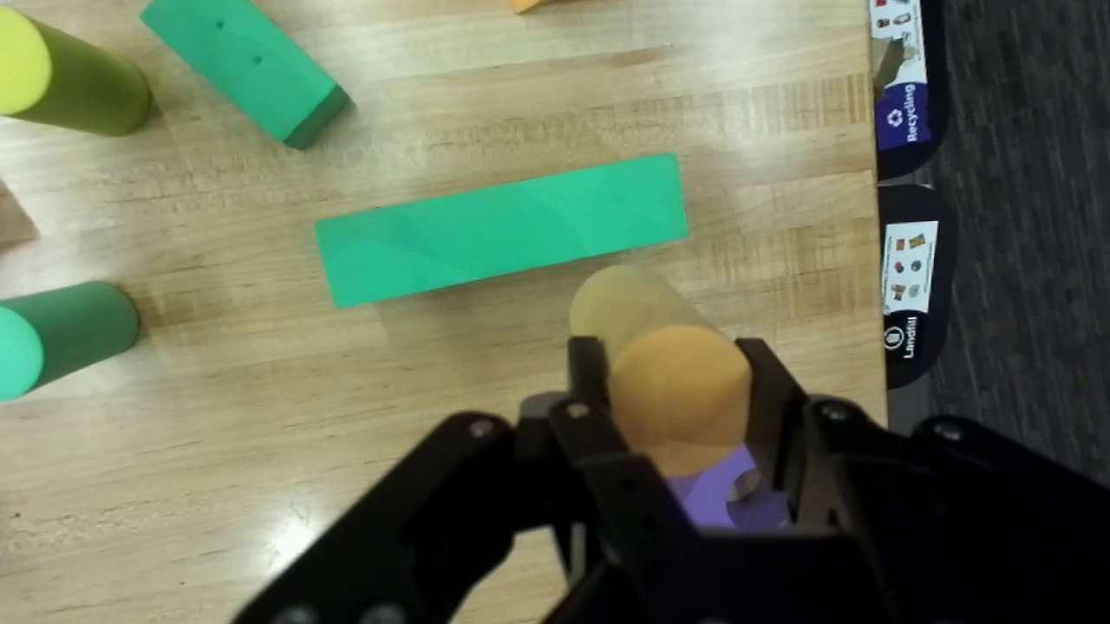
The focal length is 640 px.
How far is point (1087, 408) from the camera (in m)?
1.623
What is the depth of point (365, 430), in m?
0.344
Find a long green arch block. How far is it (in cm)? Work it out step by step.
Position in the image: (503, 230)
Endpoints: (322, 266), (683, 194)
Apparent size = √((683 − 322)² + (266 − 194)²) = 368 px
Physical size ≈ 15.1 cm
Distance from the camera = focal length × physical size / apparent size = 640 × 15.1 / 368 = 26.3 cm
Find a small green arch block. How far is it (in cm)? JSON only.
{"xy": [242, 70], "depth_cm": 27.4}
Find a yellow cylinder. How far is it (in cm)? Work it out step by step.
Position in the image: (94, 82)
Endpoints: (62, 128), (79, 39)
Apparent size = √((79 − 62)² + (128 − 39)²) = 91 px
Physical size ≈ 3.6 cm
Distance from the camera = focal length × physical size / apparent size = 640 × 3.6 / 91 = 25.3 cm
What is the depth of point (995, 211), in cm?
149.7
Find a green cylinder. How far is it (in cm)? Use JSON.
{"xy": [87, 334], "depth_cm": 27.6}
